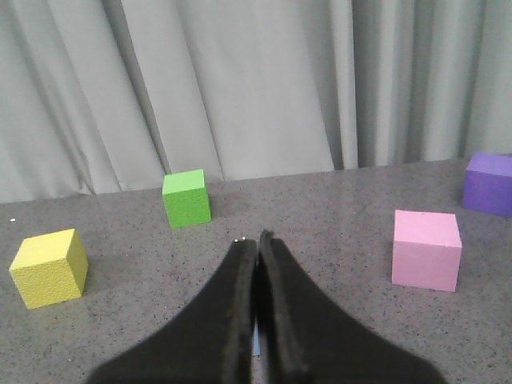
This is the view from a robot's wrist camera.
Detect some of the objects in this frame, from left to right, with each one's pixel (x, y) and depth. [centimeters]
yellow cube: [52, 268]; 44.2 cm
gray curtain: [109, 95]; 61.8 cm
green cube: [185, 194]; 55.5 cm
pink cube: [427, 250]; 39.7 cm
purple cube: [488, 186]; 51.0 cm

